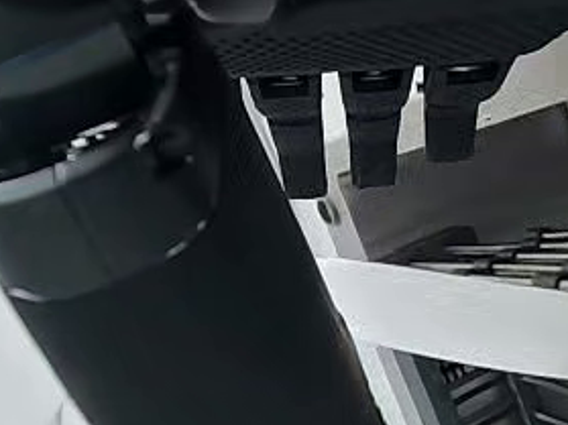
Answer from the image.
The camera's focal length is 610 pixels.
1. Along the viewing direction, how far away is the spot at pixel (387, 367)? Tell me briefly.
462 millimetres or so.
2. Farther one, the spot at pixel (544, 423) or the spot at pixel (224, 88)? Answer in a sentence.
I think the spot at pixel (544, 423).
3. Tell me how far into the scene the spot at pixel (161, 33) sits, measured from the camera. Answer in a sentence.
Its depth is about 63 millimetres.
